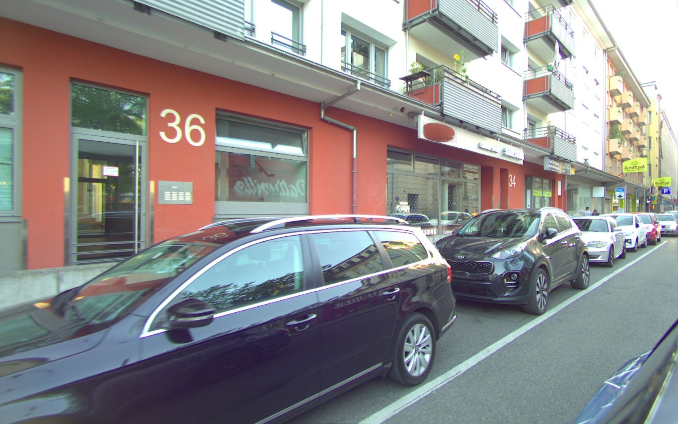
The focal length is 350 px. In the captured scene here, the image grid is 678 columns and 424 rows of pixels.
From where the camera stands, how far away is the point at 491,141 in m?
12.2

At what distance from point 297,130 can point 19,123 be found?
5.03 metres

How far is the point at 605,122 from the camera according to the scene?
3055cm

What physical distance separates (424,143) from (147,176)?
8.36 m

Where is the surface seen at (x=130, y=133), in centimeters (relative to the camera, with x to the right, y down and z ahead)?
(-343, -121, 591)

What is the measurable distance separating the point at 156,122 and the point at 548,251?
6.82 meters

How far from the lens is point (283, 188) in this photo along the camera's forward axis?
927 centimetres

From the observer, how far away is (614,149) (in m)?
32.6

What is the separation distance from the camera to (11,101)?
4.88 metres

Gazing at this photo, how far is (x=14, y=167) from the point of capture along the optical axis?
16.1ft

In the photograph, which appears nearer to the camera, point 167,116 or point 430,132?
point 167,116

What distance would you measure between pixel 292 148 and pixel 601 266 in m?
8.97

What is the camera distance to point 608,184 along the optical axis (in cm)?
2749

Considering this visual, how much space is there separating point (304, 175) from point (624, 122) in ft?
138

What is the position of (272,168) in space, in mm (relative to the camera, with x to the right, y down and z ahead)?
(-1732, -1071, 9776)

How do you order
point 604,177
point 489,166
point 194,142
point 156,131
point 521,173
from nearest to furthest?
1. point 156,131
2. point 194,142
3. point 489,166
4. point 521,173
5. point 604,177

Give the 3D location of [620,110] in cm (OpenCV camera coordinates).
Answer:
(2600, -848, 3182)

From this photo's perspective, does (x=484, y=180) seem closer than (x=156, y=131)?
No

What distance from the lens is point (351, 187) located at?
30.5 feet

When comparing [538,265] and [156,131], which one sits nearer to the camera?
[538,265]

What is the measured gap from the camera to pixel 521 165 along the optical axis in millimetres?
17273

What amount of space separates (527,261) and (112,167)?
6.66m

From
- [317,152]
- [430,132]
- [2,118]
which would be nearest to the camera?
[2,118]
